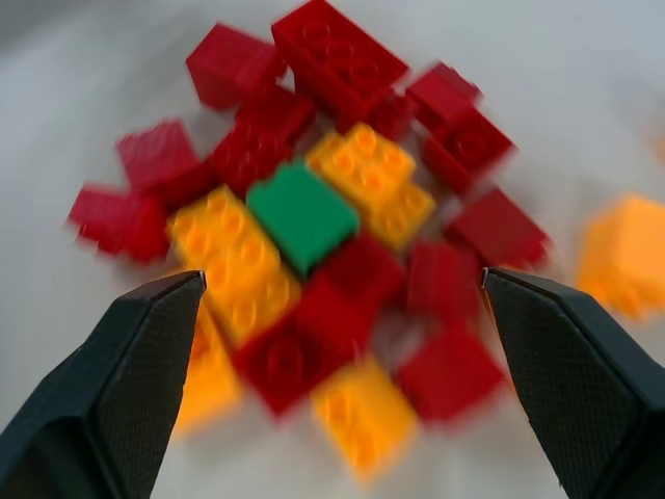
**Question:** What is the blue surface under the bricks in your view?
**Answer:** The surface isn't blue; it's pale grey or white.

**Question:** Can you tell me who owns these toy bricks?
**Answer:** I can't tell that from the photo.

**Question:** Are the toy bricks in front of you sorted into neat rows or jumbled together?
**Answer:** They are jumbled together in a loose pile.

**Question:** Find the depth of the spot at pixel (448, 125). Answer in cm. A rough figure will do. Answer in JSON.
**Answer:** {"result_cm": 19}

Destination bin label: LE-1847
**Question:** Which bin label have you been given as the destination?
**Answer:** LE-1847

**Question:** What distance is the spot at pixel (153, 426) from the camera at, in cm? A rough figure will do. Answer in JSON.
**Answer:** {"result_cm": 7}

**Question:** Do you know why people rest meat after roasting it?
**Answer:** So it keeps more of its juices.

